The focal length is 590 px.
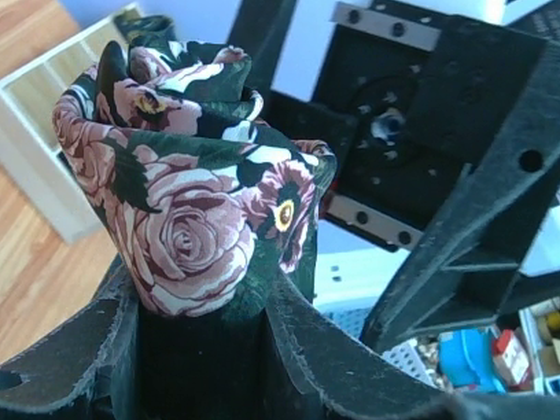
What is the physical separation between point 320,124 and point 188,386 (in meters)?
0.17

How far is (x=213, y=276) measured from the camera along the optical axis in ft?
0.33

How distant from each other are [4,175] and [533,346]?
4.12 metres

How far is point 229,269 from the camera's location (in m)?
0.10

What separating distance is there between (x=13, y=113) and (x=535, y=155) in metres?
0.43

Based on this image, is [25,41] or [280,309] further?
[25,41]

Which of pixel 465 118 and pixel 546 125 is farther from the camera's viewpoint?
pixel 465 118

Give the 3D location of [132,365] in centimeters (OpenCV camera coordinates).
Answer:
(-2.4, 2.5, 9.4)

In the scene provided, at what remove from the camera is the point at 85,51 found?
0.62 m

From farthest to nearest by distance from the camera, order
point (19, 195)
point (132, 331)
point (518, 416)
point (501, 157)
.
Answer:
point (19, 195) > point (501, 157) > point (132, 331) > point (518, 416)

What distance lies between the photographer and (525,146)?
0.20 metres

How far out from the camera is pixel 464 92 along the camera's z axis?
22.9 centimetres

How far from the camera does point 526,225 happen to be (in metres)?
0.22

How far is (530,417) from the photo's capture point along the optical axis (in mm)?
36

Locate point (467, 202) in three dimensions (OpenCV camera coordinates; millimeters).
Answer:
(58, -3, 195)

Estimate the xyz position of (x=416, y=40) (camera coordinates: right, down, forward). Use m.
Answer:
(0.053, -0.067, 0.239)

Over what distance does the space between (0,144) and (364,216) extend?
0.39 m

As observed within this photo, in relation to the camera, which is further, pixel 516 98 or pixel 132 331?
pixel 516 98

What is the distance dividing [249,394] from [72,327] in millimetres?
36

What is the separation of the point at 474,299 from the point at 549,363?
14.259ft

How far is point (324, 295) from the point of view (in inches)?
21.36

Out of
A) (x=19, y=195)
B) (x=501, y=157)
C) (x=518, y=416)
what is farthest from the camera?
(x=19, y=195)

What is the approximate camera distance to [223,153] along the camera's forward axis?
97mm
